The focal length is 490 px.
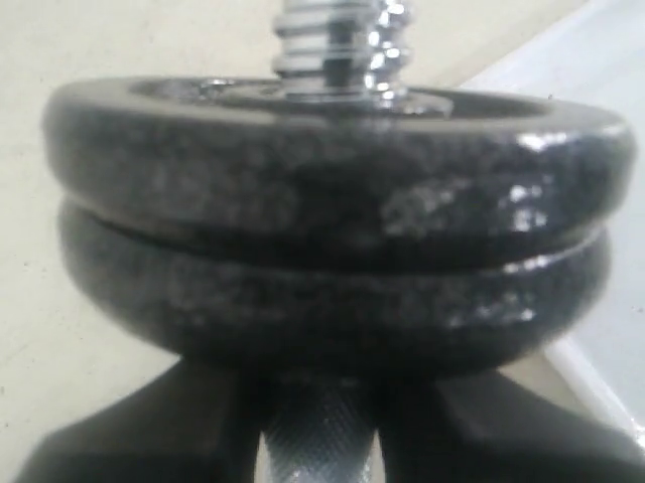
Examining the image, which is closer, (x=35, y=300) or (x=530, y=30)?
(x=35, y=300)

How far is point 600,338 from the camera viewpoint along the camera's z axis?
0.774 feet

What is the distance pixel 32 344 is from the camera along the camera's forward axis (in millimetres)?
228

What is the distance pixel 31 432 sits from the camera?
217 mm

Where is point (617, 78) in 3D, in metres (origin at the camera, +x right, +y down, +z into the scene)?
(0.163, -0.077, 0.276)

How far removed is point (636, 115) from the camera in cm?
27.0

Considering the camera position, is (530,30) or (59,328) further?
(530,30)

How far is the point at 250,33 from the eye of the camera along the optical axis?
27.3cm

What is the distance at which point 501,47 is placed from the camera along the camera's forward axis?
11.03 inches

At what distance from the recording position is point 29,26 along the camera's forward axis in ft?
0.884

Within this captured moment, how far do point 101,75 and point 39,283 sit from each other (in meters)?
0.110

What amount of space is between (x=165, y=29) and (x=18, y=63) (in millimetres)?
78

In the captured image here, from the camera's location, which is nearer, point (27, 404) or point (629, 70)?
point (27, 404)

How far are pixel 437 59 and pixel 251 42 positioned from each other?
0.103 meters

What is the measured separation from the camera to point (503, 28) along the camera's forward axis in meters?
0.284

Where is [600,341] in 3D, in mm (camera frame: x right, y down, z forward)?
(131, 58, 235)

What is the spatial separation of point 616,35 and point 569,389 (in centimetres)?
19.8

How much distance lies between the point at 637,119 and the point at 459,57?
100mm

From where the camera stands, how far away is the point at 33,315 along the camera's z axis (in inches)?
9.06

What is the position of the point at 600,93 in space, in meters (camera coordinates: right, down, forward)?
(0.152, -0.069, 0.273)

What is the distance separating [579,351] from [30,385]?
250mm
